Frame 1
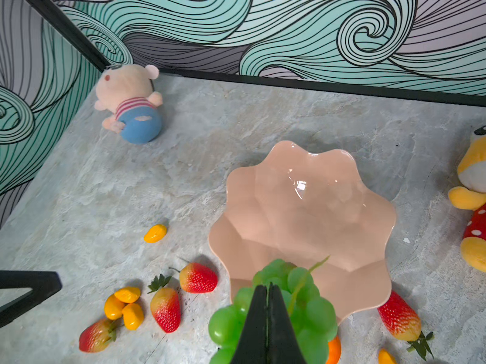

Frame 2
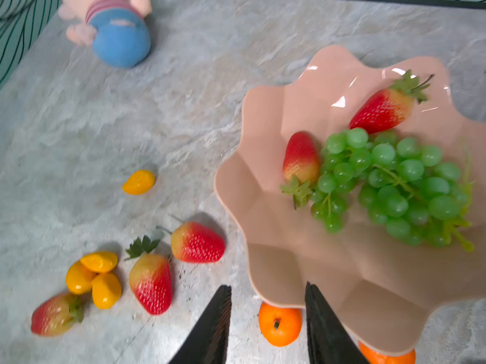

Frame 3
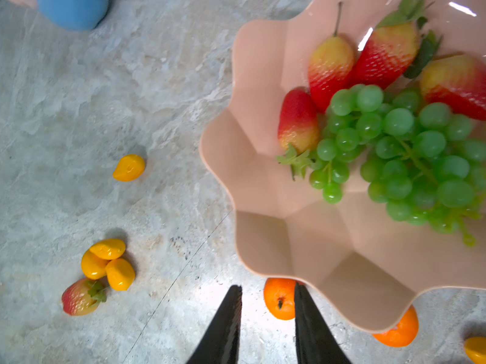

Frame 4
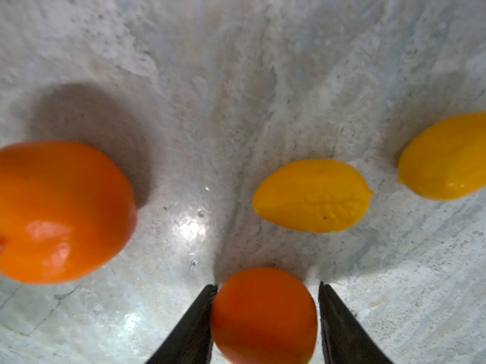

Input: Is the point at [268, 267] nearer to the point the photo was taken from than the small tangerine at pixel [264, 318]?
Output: no
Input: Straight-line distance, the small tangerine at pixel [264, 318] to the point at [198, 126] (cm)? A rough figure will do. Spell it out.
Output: seven centimetres
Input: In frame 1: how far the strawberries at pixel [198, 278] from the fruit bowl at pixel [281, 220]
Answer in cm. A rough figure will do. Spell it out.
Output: sixteen centimetres
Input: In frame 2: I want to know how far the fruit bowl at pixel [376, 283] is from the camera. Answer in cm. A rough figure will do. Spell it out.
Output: seventeen centimetres
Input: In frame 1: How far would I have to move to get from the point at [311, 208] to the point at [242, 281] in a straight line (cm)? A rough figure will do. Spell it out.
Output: fifteen centimetres
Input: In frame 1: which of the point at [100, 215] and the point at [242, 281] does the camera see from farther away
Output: the point at [100, 215]
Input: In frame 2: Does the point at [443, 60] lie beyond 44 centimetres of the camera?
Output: no
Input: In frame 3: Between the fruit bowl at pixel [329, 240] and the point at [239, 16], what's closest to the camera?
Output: the fruit bowl at pixel [329, 240]
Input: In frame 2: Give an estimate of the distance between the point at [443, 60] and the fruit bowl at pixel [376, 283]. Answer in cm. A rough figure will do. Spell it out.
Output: twenty-eight centimetres
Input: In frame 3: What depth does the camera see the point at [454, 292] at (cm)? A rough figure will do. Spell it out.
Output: seventeen centimetres
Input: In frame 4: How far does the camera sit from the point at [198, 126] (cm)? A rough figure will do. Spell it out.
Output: eight centimetres
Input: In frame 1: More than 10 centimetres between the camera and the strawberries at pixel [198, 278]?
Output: yes
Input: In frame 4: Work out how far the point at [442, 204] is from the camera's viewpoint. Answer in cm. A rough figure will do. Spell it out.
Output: eight centimetres
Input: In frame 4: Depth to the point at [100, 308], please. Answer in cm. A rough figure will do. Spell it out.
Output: eleven centimetres
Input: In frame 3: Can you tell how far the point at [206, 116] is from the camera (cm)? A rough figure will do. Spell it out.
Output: twenty-six centimetres
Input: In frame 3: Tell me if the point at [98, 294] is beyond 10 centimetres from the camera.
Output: yes
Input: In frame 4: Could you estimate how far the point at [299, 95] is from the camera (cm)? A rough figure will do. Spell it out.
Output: seven centimetres
